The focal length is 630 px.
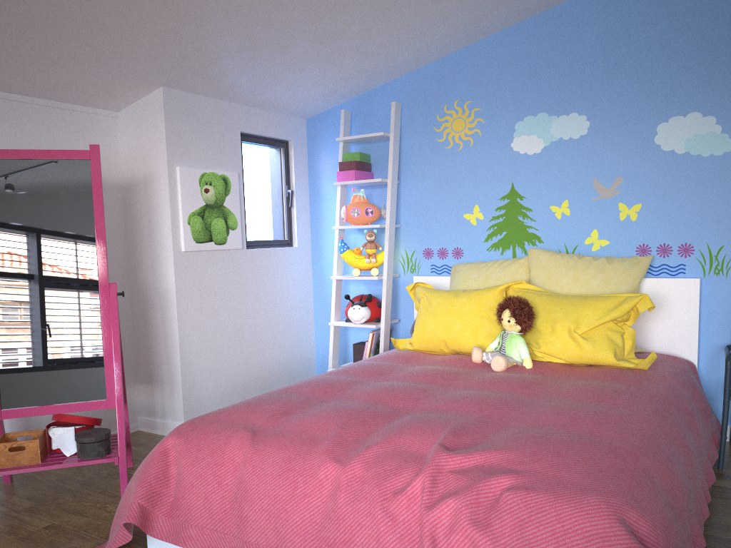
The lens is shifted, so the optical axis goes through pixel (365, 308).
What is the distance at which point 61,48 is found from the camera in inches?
103

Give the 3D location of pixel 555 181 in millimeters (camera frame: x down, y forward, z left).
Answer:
(-689, 3421, -1026)

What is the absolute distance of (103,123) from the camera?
3.34 m

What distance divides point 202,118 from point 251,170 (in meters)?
0.51

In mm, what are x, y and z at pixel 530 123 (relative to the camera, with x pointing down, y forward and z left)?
(-1015, 3454, -899)

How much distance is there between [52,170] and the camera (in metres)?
2.67

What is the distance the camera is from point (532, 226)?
351cm

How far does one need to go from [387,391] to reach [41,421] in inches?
72.5

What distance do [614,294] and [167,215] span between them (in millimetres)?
2230

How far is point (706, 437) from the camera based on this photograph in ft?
8.51

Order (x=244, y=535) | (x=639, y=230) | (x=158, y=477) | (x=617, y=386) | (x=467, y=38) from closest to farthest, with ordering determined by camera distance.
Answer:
(x=244, y=535) → (x=158, y=477) → (x=617, y=386) → (x=639, y=230) → (x=467, y=38)

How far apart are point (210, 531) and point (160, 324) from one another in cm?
173

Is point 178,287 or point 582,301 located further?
point 178,287

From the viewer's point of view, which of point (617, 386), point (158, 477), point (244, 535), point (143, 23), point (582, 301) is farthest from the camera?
point (582, 301)

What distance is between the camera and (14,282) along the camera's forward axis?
104 inches

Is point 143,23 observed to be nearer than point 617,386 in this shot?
No

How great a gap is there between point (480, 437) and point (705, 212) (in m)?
1.95

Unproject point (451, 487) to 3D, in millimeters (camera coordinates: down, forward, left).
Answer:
(457, 1613, -220)

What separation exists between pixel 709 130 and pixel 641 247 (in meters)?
0.63

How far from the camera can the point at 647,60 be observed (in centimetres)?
312

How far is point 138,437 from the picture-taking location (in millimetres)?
3458

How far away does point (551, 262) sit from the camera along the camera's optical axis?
3181 mm
